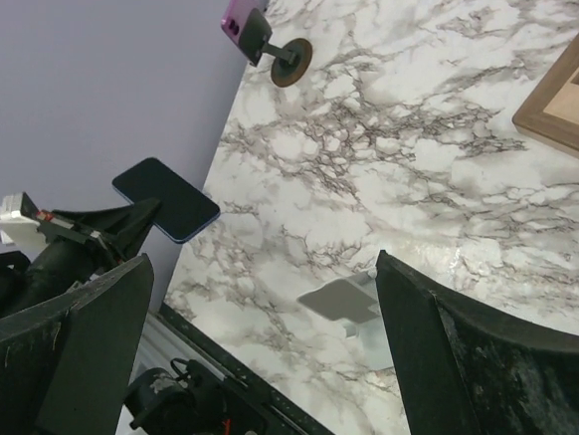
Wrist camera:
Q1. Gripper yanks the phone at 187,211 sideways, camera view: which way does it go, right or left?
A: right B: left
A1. A: right

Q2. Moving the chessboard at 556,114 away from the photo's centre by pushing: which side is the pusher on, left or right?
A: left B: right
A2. A: left

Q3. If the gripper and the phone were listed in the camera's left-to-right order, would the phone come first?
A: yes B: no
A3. A: yes

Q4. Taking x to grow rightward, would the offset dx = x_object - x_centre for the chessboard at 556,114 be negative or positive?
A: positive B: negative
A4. A: positive

